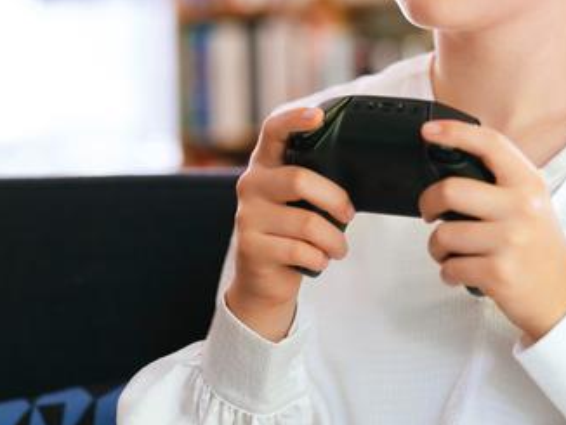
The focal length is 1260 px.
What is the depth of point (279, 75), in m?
3.496
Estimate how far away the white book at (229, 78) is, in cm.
352.9
